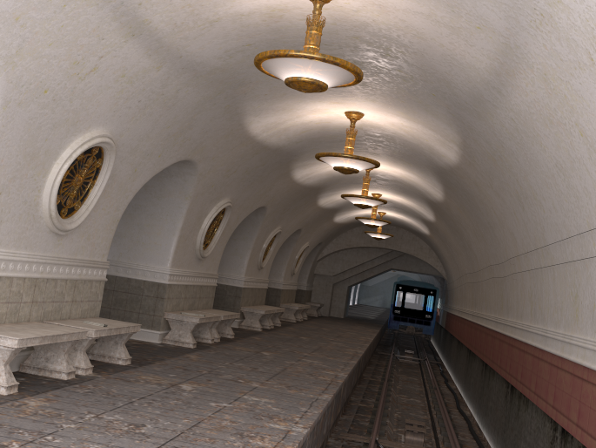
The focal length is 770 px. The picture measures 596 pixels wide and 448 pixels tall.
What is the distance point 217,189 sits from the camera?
44.0 feet

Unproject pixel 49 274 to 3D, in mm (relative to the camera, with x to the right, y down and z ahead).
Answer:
(-2727, 547, 8445)

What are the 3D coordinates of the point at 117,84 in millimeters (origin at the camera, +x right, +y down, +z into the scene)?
(-1846, -1425, 7832)

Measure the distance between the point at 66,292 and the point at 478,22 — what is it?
5509 mm

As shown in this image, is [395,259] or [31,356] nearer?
[31,356]

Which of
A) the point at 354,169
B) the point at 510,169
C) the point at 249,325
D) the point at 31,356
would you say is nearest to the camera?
the point at 31,356

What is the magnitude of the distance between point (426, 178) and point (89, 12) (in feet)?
33.2

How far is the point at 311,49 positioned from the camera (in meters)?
6.96

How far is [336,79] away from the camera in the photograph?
22.6ft

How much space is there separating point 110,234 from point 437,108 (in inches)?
176

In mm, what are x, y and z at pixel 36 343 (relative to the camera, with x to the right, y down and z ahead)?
(-2397, 1094, 7064)

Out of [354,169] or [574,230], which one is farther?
[354,169]

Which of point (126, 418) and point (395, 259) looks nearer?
point (126, 418)

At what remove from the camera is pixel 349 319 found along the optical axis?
32.9 metres

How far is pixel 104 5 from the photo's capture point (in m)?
6.47

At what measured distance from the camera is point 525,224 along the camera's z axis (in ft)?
33.0

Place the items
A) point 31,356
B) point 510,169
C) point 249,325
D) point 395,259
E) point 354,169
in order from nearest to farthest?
point 31,356 < point 510,169 < point 354,169 < point 249,325 < point 395,259

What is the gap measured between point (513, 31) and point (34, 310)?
5.57 metres

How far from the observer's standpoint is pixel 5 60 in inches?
243

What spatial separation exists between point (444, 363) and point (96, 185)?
919 inches

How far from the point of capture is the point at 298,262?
2662 cm

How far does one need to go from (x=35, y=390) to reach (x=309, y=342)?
1083cm

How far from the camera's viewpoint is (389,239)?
101ft
